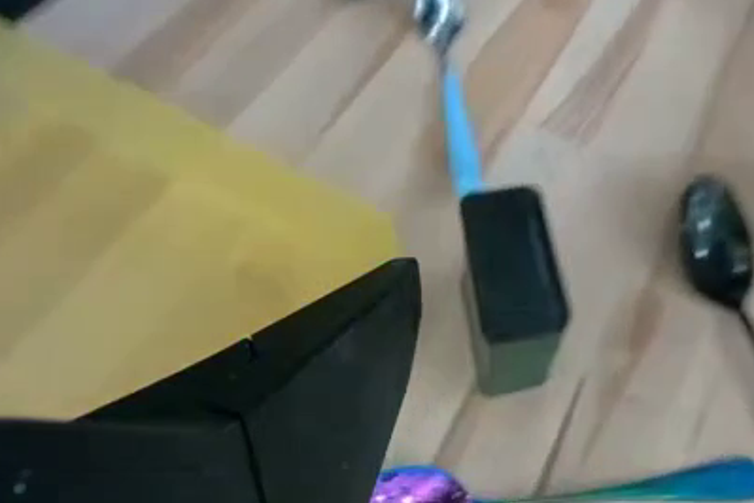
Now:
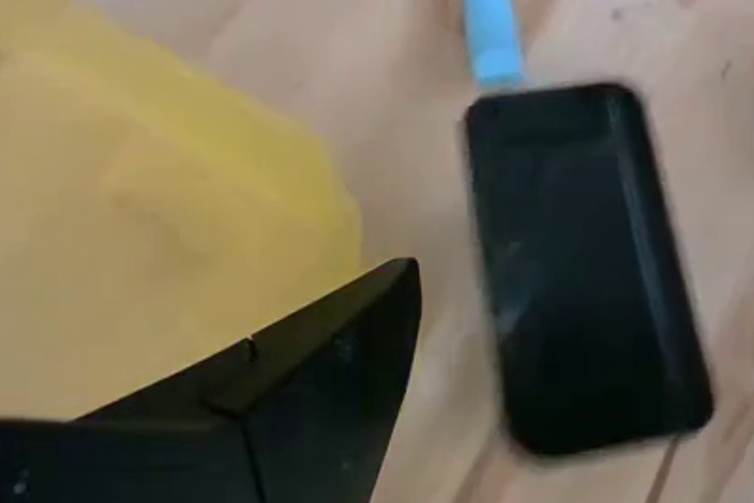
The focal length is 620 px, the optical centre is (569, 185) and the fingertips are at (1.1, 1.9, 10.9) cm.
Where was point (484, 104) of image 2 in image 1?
[467, 198]
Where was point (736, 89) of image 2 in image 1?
[610, 196]
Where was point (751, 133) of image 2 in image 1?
[620, 220]
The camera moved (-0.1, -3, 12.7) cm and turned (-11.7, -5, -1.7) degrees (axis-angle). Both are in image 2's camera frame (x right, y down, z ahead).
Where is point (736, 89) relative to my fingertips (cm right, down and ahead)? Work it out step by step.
In image 1: (610, 196)
Lens distortion: small
Corrected for the turn = (610, 196) rotated by (11.7, 5, 1.7) degrees = (668, 70)
Disparity in x = 668 − 736 = -68 px
Pixels from centre = 668 − 569 = 99 px
Depth = (focal length × move right − pixels from centre × move ahead) / disparity = (620 × (-0.1) − 99 × 12.7) / (-68) = (-62 − 1257.3) / (-68) = -1319.3 / (-68) = 19.4 cm
Right of the camera = (x − centre x) × depth / focal length = (736 − 569) × 19.4 / 620 = 5.2 cm
Down from the camera = (y − centre y) × depth / focal length = (89 − 185) × 19.4 / 620 = -3.0 cm
From the fingertips = (right, down, depth) − fingertips = (5.2, -3.0, 19.4) − (1.1, 1.9, 10.9) = (4.1, -4.9, 8.5) cm
Between the fingers? no
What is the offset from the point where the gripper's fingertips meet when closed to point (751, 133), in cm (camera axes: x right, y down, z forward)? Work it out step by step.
In image 1: (620, 220)
Lens distortion: small
Corrected for the turn = (620, 220) rotated by (11.7, 5, 1.7) degrees = (677, 95)
Disparity in x = 677 − 751 = -74 px
Pixels from centre = 677 − 569 = 108 px
Depth = (focal length × move right − pixels from centre × move ahead) / disparity = (620 × (-0.1) − 108 × 12.7) / (-74) = (-62 − 1371.6) / (-74) = -1433.6 / (-74) = 19.4 cm
Right of the camera = (x − centre x) × depth / focal length = (751 − 569) × 19.4 / 620 = 5.7 cm
Down from the camera = (y − centre y) × depth / focal length = (133 − 185) × 19.4 / 620 = -1.6 cm
From the fingertips = (right, down, depth) − fingertips = (5.7, -1.6, 19.4) − (1.1, 1.9, 10.9) = (4.6, -3.5, 8.5) cm
Between the fingers? no
